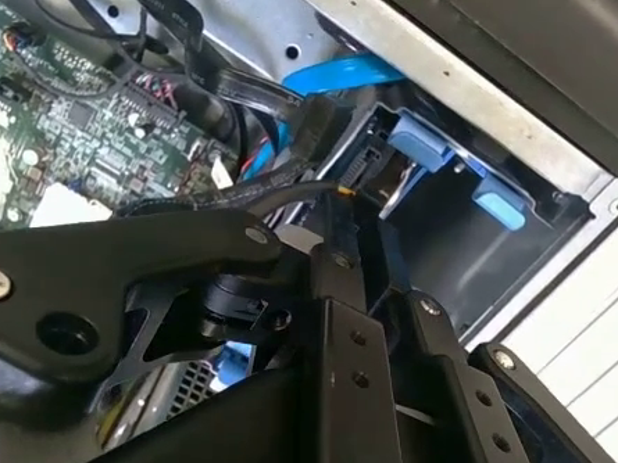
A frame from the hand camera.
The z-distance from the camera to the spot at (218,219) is 11 cm.
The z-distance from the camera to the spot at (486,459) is 8 cm.
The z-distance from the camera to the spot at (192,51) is 14 cm.
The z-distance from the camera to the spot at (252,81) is 13 cm.
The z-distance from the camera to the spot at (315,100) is 12 cm.
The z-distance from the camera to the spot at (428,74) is 14 cm.
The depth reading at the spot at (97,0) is 29 cm.
